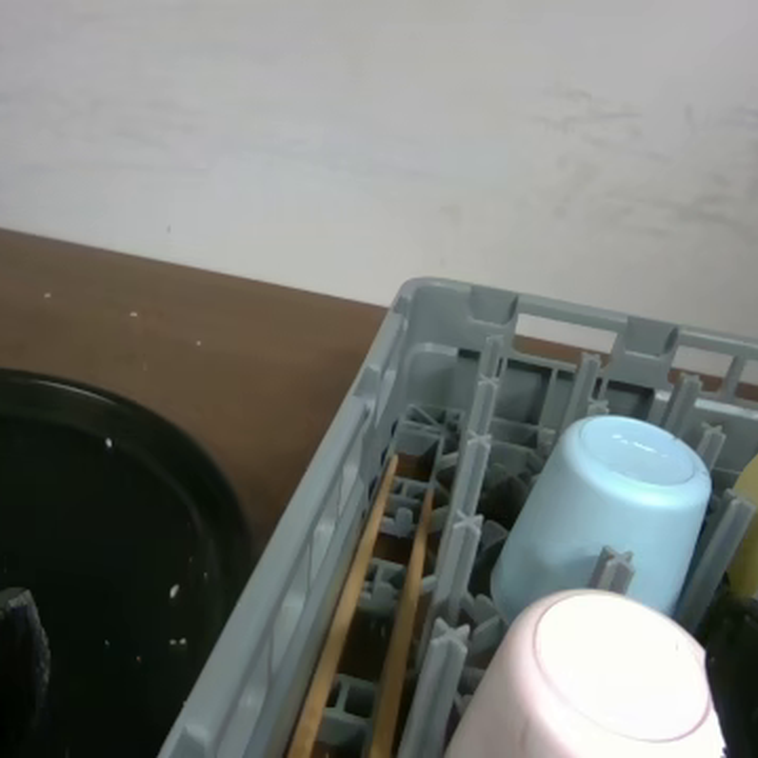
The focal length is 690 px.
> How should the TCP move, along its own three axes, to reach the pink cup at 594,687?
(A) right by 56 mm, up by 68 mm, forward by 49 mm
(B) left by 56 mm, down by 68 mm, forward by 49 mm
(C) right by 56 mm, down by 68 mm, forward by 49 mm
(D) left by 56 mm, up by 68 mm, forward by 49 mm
C
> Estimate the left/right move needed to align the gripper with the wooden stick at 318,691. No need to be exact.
Left by 19 mm.
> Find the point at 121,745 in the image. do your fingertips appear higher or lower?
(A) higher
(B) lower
A
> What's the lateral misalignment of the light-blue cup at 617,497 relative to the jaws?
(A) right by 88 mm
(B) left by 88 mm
A
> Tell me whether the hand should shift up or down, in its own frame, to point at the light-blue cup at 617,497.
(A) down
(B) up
A
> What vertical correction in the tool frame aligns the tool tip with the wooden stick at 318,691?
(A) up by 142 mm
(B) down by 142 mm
B
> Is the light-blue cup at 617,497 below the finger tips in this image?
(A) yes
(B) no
B
